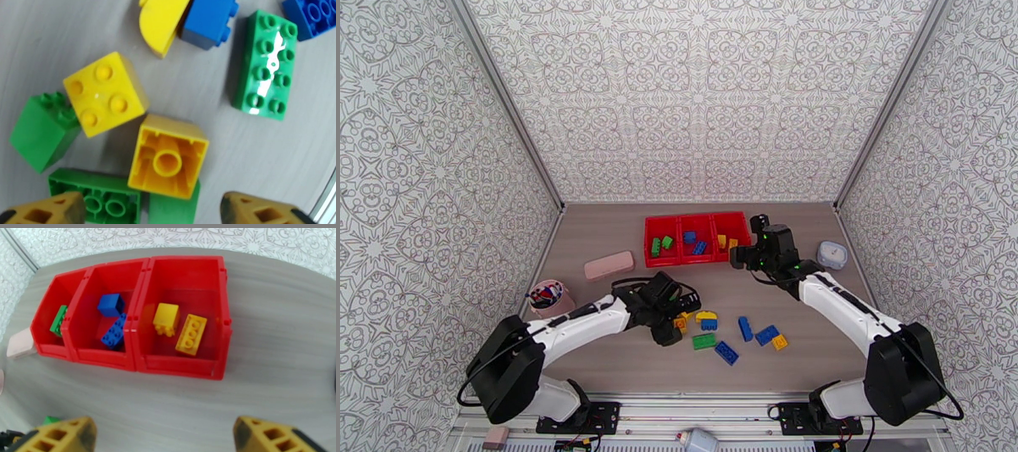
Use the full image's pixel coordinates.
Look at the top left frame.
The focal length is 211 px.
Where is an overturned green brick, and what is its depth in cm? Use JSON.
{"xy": [95, 198], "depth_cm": 12.1}
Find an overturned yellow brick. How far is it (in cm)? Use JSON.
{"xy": [168, 158], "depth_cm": 10.3}
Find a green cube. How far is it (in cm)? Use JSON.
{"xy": [43, 130], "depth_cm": 11.0}
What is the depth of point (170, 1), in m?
0.096
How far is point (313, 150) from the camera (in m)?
0.127
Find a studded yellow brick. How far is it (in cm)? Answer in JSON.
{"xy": [105, 93], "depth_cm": 9.7}
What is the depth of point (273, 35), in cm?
10.4
